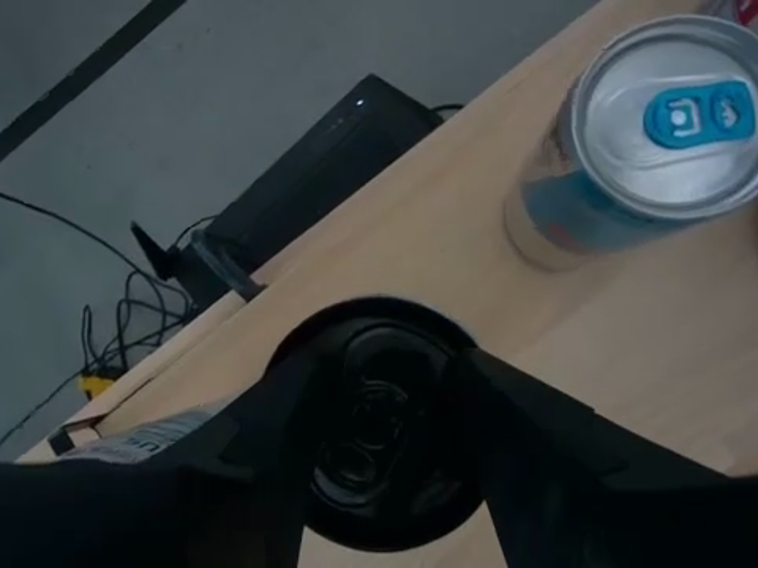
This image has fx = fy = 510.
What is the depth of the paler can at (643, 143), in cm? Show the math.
Real size ≈ 5.0 cm
Edges: (607, 47), (677, 230)
Apparent size = √((677 - 607)² + (230 - 47)²) = 196 px
Depth = focal length · real size / apparent size = 510 · 5.0 / 196 = 13.0 cm
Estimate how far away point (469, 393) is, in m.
0.099
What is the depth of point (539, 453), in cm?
7.2
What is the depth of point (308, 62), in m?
1.276
